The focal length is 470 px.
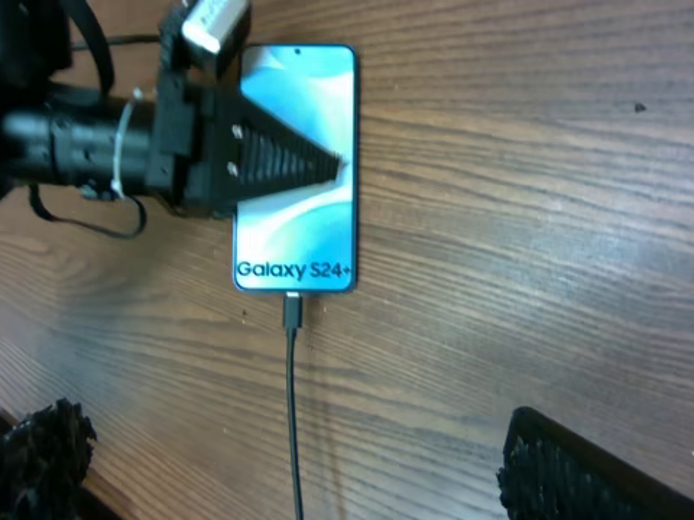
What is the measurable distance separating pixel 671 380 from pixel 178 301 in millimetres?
319

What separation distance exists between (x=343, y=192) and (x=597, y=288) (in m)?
0.148

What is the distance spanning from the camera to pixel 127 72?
0.409m

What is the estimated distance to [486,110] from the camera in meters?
0.268

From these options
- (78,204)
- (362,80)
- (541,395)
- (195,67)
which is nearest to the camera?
(541,395)

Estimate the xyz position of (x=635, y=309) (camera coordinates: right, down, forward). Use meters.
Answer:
(0.135, 0.024, 0.234)

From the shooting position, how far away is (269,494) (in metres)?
0.323

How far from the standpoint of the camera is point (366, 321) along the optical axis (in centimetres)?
29.5

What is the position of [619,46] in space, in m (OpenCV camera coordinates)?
(0.133, -0.105, 0.241)

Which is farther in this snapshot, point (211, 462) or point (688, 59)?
point (211, 462)

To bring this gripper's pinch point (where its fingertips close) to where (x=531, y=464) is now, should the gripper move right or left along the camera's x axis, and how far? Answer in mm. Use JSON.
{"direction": "right", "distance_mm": 43}

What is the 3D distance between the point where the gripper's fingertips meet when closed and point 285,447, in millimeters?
245

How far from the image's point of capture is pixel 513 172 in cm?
26.1

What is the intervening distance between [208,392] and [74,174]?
0.190 metres

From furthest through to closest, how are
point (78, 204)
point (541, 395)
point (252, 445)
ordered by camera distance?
point (78, 204)
point (252, 445)
point (541, 395)

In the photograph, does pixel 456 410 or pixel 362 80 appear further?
pixel 362 80

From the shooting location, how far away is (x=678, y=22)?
0.231 m

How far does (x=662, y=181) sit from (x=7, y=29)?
31.3 cm

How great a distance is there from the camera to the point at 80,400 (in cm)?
42.7

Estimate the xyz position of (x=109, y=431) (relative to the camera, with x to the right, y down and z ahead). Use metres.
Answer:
(-0.216, 0.156, 0.405)

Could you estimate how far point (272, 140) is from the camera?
0.262m

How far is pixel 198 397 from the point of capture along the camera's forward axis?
357 mm

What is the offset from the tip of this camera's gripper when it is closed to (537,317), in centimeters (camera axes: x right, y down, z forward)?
(10.7, -0.5, 15.8)

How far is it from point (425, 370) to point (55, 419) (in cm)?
22.5

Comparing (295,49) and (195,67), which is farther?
(295,49)

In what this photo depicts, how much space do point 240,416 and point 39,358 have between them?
0.273m

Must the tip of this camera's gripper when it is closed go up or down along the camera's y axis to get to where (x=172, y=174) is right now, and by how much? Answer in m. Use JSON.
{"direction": "up", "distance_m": 0.078}
